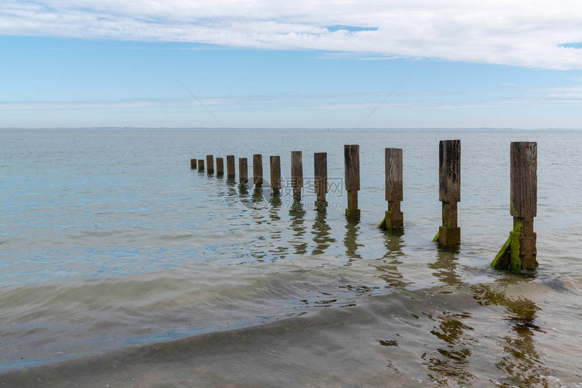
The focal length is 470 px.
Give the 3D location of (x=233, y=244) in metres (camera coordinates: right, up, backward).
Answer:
(-1.18, -1.04, -9.55)

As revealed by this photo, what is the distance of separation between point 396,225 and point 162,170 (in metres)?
20.1

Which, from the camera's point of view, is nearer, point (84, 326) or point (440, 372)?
point (440, 372)

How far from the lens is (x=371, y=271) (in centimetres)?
752

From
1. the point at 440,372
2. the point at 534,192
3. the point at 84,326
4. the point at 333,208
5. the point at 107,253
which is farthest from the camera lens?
the point at 333,208

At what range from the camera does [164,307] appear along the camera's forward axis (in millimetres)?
5922

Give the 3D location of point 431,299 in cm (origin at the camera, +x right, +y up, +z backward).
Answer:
(178, -134, -591)

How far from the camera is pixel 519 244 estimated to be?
7.17 metres

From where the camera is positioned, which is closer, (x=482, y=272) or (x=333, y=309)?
(x=333, y=309)

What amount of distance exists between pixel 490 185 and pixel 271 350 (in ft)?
59.2

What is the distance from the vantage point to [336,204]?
15.1m

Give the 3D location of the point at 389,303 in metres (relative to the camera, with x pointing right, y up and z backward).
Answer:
(1.21, -1.34, -5.72)

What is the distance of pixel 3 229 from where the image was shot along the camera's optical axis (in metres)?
11.1

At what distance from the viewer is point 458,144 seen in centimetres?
862

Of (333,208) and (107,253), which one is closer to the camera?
(107,253)

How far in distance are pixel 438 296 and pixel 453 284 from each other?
72cm

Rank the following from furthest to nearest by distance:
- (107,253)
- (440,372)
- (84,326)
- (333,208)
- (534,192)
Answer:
(333,208) > (107,253) > (534,192) > (84,326) > (440,372)

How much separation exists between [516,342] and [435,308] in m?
1.16

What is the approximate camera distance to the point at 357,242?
381 inches

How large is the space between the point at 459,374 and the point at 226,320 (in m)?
2.61

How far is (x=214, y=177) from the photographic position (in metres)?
23.7

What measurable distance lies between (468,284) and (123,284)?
16.3 ft

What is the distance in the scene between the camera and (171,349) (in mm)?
4422
